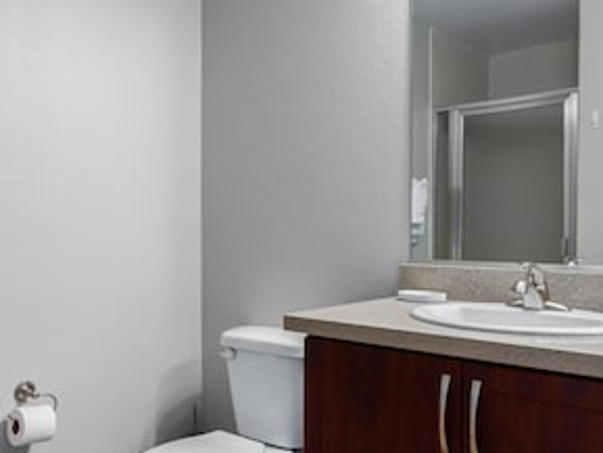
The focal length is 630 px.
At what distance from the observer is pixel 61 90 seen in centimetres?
210

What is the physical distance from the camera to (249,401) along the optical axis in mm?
2085

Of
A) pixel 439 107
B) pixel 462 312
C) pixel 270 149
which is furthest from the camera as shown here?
pixel 270 149

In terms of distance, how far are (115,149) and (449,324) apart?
4.63ft

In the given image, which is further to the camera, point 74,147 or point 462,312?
point 74,147

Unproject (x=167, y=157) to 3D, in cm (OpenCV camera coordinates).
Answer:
(-53, -27, 246)

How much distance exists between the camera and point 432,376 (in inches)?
52.8

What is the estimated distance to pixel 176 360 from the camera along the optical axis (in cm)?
249

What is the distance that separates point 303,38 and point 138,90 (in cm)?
65

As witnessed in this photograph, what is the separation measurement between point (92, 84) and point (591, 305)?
1738 mm

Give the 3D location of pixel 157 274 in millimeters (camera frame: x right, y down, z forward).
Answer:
(-564, 187, 2421)

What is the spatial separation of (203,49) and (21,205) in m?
1.01

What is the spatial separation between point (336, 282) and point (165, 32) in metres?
1.19

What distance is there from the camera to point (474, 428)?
4.15 feet

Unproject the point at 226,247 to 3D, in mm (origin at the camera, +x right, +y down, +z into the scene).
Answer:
(-304, 84, 2497)

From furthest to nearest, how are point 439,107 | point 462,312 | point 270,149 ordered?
1. point 270,149
2. point 439,107
3. point 462,312

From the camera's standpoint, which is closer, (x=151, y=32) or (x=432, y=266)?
(x=432, y=266)

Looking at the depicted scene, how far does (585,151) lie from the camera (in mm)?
1696

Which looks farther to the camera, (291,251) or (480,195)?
(291,251)

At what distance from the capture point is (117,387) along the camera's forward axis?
2273 mm

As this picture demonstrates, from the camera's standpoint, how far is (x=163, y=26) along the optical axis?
244 cm

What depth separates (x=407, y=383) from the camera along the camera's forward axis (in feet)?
4.53

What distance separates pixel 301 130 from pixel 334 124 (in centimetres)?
14
